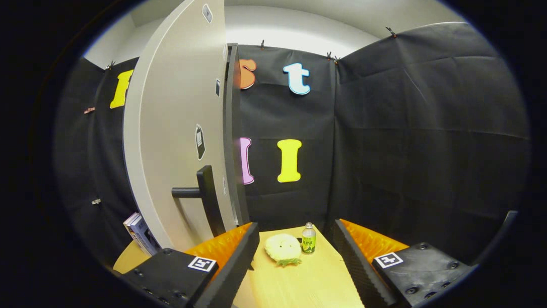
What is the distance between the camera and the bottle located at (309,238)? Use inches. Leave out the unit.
24.9
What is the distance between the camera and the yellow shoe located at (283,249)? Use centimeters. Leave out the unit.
62.2
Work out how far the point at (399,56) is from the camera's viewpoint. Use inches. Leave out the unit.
19.9
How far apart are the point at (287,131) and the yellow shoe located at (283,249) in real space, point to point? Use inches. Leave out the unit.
30.6
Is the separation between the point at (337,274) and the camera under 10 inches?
nope
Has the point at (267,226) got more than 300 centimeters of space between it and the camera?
nope
